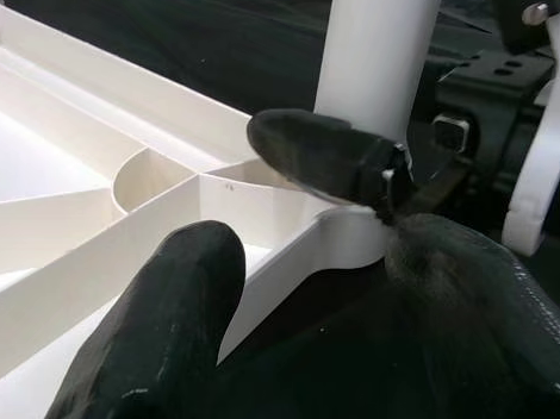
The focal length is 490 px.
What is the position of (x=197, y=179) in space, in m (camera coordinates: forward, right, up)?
(0.190, -0.032, 0.012)

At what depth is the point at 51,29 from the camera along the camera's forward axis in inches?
11.35

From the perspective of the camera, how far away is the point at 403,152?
0.472 feet

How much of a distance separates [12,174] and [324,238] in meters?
0.16

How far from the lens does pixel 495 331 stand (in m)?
0.07

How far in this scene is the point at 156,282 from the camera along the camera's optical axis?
0.231ft

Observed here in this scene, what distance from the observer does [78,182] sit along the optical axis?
0.23 m

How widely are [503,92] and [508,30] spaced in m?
0.02

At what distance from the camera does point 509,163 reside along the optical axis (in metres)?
0.14

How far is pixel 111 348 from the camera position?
0.06 meters

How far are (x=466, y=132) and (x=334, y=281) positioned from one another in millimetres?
84

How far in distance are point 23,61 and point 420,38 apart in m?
0.27

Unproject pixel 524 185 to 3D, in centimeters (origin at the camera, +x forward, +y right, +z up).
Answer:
(13.6, 6.8, 0.7)

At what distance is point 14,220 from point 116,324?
0.13 metres

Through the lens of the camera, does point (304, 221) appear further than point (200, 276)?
Yes

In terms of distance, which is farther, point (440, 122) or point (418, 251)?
point (440, 122)

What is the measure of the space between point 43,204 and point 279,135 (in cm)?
8.9

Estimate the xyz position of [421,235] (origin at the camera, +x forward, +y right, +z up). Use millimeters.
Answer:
(85, 24, -4)

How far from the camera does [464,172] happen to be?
0.15 metres

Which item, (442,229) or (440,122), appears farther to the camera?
(440,122)

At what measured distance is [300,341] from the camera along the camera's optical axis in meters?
0.18

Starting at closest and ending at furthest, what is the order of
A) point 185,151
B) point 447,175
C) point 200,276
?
point 200,276 → point 447,175 → point 185,151

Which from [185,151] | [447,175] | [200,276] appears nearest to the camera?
[200,276]
